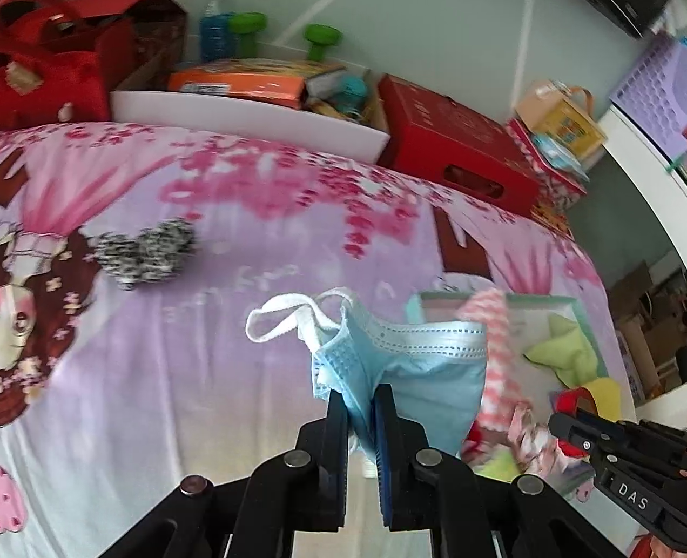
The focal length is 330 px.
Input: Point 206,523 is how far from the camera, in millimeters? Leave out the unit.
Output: 53
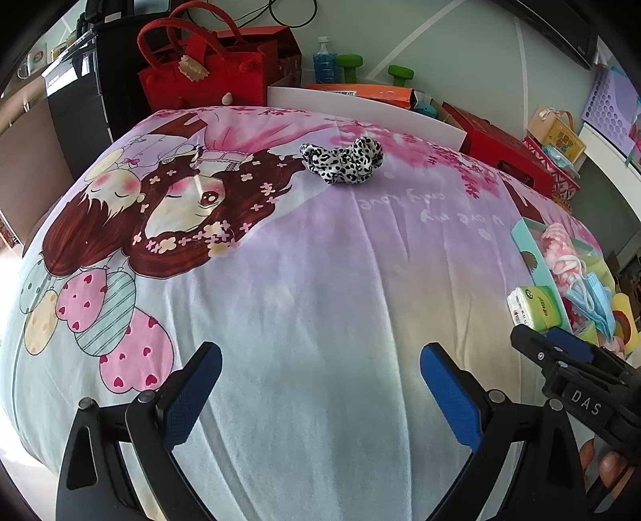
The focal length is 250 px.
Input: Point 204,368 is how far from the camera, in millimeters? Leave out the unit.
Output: 89
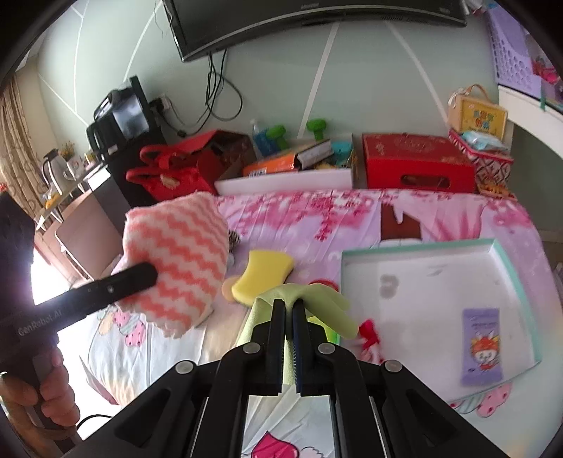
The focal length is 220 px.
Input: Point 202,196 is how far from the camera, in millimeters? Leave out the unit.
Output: 181
